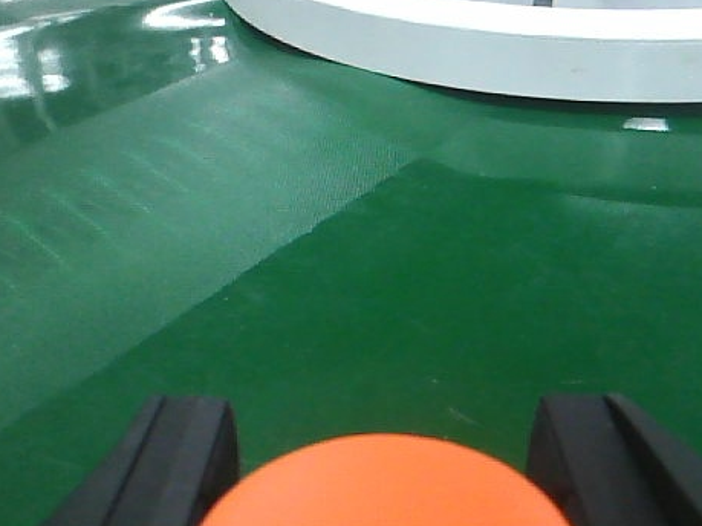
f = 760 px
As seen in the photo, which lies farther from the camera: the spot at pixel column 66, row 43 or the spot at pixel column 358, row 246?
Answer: the spot at pixel column 66, row 43
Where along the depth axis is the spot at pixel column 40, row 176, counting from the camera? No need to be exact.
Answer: 340mm
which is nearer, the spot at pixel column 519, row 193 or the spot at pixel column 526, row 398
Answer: the spot at pixel column 526, row 398
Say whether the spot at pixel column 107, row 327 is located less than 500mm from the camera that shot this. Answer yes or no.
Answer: yes
